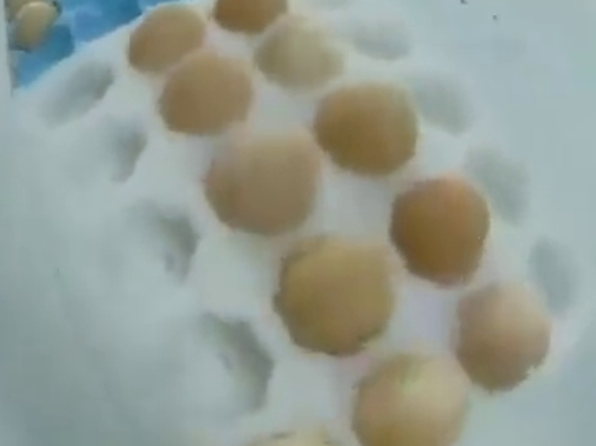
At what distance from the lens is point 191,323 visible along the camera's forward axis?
0.119 metres

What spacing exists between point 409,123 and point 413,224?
0.040 meters

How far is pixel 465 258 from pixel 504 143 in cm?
11.9

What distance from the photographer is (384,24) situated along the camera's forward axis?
0.615 ft

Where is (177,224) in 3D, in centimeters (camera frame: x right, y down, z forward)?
(-4.5, -0.1, 13.0)

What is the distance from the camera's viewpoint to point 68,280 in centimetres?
12.5

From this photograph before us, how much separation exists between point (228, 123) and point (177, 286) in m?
0.070

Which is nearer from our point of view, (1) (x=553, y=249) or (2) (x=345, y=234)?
(2) (x=345, y=234)

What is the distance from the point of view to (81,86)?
0.153m

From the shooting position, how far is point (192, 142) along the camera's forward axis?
0.142m

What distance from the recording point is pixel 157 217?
13.0cm

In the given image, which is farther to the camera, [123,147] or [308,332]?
[123,147]

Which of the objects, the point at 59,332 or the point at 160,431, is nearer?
the point at 160,431

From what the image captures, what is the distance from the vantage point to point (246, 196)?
12.6 cm

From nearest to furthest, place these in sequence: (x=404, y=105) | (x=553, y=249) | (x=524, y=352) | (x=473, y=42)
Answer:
1. (x=524, y=352)
2. (x=404, y=105)
3. (x=553, y=249)
4. (x=473, y=42)

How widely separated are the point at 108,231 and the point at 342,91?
0.109 metres

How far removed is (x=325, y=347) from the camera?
0.114 metres

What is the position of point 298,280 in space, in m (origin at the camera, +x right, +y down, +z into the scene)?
(0.000, 0.019, 0.117)

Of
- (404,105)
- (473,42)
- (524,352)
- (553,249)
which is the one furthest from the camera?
(473,42)

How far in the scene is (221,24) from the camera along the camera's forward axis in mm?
167

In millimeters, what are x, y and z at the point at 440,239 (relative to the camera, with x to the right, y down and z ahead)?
(51, 4, 122)

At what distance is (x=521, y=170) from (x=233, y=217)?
0.575 ft
